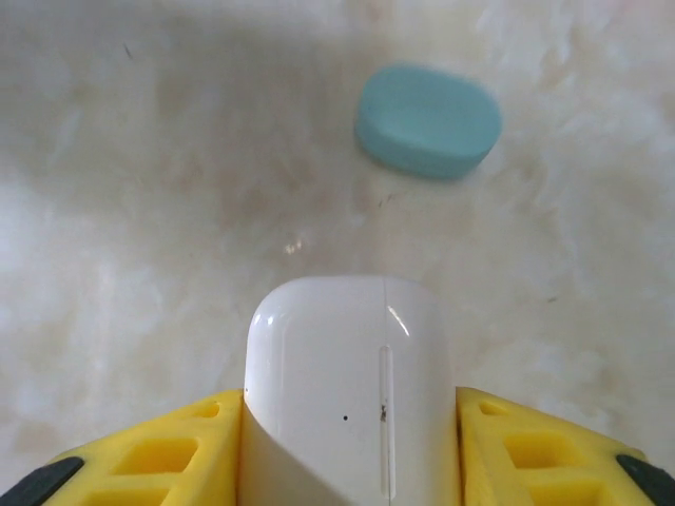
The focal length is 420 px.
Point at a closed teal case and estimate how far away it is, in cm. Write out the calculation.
Pixel: (427, 119)
Opposite edges: (358, 105), (497, 140)
Apparent size = sqrt((497 - 358)^2 + (140 - 105)^2) = 143 px
Physical size ≈ 5.8 cm
Depth = focal length * physical size / apparent size = 420 * 5.8 / 143 = 17.0 cm
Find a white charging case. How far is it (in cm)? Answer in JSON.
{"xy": [348, 380], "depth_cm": 7.8}
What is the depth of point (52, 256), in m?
0.157
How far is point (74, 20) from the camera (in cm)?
19.4
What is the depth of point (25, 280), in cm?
15.3
